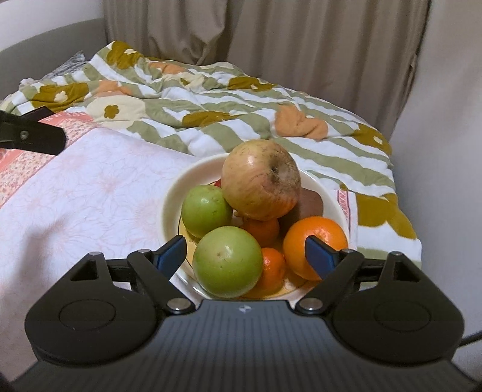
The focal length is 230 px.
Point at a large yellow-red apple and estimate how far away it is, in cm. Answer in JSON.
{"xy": [260, 180], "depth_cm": 17.8}
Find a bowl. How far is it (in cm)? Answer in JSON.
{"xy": [206, 170], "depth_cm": 27.2}
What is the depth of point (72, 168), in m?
0.272
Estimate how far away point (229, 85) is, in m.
1.021
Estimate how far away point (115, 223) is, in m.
0.224
